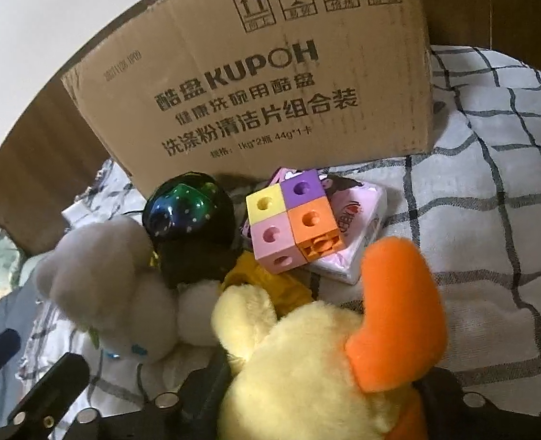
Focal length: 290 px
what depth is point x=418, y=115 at 15.9 cm
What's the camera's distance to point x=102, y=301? 11.7 cm
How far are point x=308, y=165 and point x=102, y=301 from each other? 15.4 cm
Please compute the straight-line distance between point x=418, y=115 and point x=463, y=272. 10.0 cm
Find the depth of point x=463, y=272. 11.9 cm
